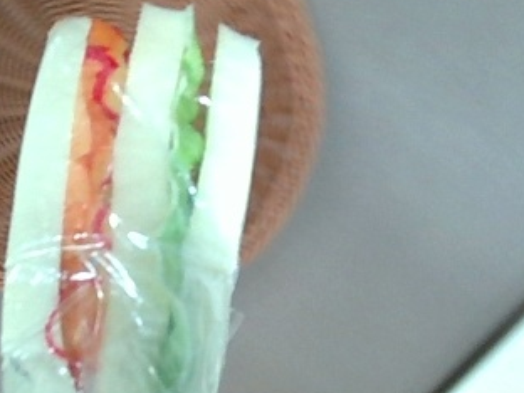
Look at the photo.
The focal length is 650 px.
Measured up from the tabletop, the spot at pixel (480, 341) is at 0 millimetres.
